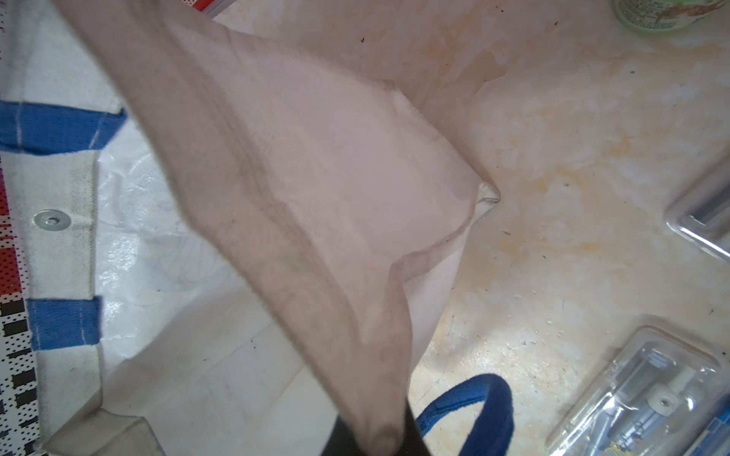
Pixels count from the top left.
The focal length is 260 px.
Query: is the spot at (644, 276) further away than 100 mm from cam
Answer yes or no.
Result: yes
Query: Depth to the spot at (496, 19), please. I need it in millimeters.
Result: 227 mm
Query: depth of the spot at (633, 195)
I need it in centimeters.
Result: 19.0 cm
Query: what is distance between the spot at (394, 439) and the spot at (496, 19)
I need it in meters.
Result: 0.297 m
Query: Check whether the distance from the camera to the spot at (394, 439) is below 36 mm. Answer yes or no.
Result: no
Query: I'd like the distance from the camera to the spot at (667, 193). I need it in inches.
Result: 7.1 in
